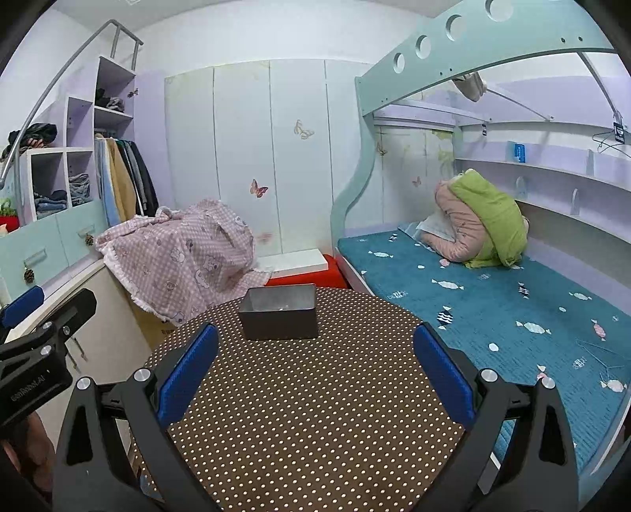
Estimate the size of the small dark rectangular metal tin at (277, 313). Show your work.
True span ≈ 14.1 cm
Edge pixels: (238, 316), (316, 311)
Span in pixels = sqrt((316 - 238)^2 + (316 - 311)^2) = 78 px
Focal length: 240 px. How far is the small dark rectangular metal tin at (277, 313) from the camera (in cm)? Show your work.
Depth = focal length * true span / span in pixels = 240 * 14.1 / 78 = 43.4 cm
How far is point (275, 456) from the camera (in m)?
0.219
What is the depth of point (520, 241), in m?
1.019
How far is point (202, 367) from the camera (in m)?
0.090
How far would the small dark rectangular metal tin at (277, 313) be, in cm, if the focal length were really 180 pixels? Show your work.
Depth = focal length * true span / span in pixels = 180 * 14.1 / 78 = 32.5 cm
